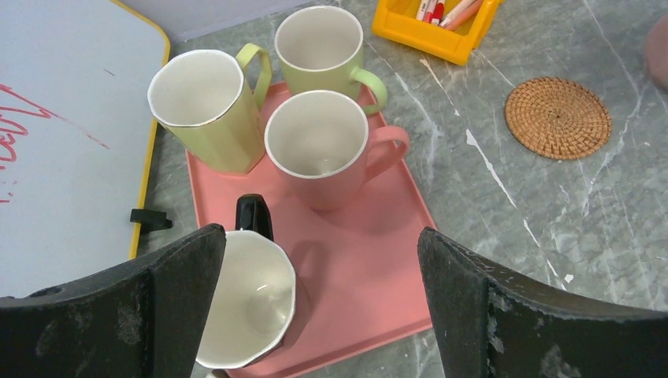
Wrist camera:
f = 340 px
Measuring each object's horizontal distance from the right edge of the image, which is closer, the woven-textured disc or the pink cup?
(a) the pink cup
(b) the woven-textured disc
=> b
Shifting the pink cup which way, right or left in the camera view, would widen the horizontal gap between it and the woven-textured disc?
(a) right
(b) left
=> b
